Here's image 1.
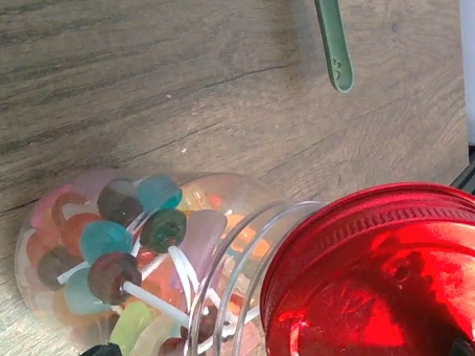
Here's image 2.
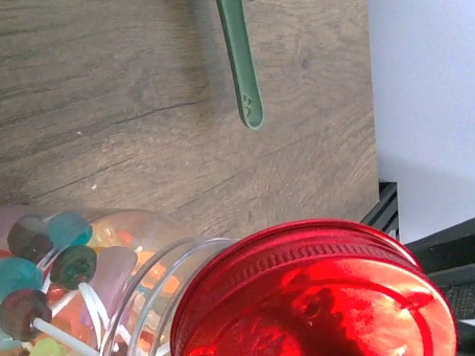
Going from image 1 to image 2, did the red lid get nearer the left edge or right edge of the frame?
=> left edge
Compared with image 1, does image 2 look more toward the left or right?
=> right
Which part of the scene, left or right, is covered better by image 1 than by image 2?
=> left
